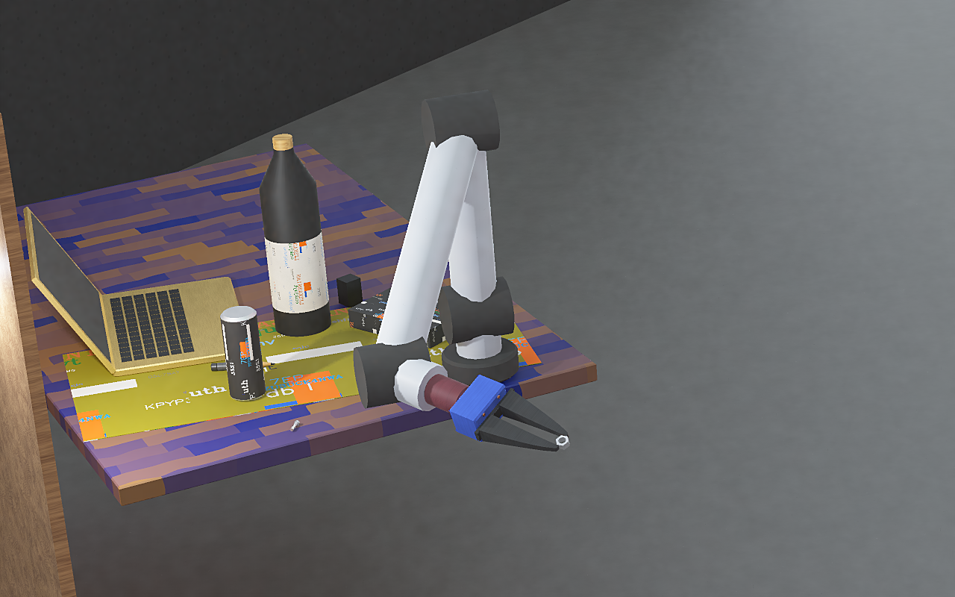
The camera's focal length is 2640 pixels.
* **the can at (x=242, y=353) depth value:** 3.84 m.
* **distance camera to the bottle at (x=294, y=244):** 4.02 m.
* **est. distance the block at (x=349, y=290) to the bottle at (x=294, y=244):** 0.18 m.
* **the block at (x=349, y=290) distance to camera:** 4.16 m.
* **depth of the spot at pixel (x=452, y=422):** 5.37 m.
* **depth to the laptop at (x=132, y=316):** 4.17 m.
